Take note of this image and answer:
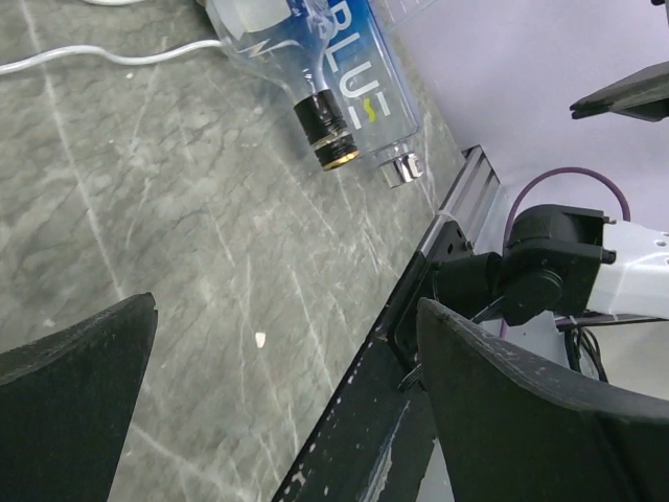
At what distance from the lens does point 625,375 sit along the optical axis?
90.7 cm

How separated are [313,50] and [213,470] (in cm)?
27.0

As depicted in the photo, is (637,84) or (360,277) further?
(360,277)

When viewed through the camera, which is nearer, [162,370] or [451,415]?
[451,415]

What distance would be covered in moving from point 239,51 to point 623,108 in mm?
228

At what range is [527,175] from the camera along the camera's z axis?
0.66 metres

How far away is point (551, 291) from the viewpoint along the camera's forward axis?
0.36 m

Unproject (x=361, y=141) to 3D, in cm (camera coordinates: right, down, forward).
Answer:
(2.1, -8.8, 36.8)

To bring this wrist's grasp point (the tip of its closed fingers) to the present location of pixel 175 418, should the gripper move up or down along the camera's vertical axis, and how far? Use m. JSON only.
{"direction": "down", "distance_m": 0.071}

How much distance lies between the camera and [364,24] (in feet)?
1.13

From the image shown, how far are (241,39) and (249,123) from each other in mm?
58

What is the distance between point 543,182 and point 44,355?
2.236 ft

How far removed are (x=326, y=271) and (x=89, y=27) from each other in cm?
22.4

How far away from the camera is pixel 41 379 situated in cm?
8.1

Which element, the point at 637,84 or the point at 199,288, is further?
the point at 199,288

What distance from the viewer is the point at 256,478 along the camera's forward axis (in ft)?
0.86

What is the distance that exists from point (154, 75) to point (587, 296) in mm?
351

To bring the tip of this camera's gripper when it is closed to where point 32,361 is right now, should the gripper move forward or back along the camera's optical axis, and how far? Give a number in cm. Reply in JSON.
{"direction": "back", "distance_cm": 6.4}

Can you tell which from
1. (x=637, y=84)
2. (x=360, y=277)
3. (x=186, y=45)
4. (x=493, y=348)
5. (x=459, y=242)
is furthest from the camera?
(x=459, y=242)

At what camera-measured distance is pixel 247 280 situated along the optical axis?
11.58 inches

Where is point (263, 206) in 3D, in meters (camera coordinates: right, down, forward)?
(-0.051, -0.032, 0.321)

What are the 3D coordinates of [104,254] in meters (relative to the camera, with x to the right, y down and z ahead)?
(-0.121, 0.002, 0.228)

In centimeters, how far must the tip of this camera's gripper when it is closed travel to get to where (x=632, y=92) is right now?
13.6

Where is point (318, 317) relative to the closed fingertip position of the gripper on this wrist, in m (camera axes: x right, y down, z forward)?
(0.004, 0.031, 0.187)

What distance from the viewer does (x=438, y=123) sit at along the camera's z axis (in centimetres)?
58.3

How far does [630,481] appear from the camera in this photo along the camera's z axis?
0.06 meters

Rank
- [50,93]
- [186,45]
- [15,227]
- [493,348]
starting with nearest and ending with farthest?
[493,348]
[15,227]
[50,93]
[186,45]
